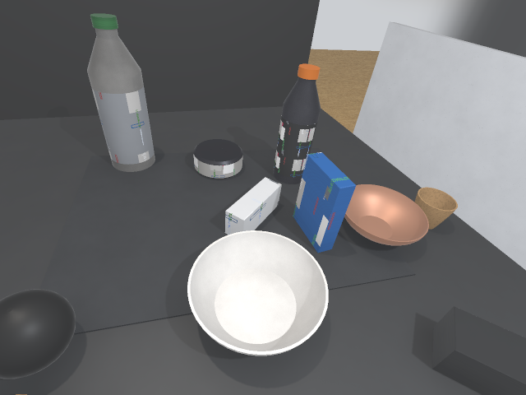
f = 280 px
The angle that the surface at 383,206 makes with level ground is 37°.
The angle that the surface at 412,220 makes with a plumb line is 45°.
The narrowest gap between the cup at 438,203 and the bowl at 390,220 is 5 millimetres.
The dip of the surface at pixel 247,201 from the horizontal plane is 0°.
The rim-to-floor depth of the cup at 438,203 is 41 millimetres.
